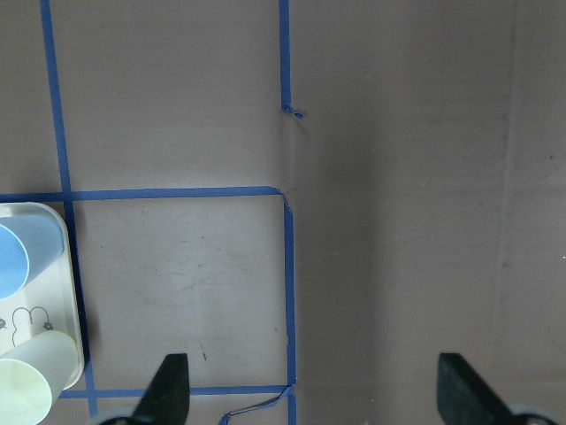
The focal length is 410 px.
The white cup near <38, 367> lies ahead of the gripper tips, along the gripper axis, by 0.223 m.
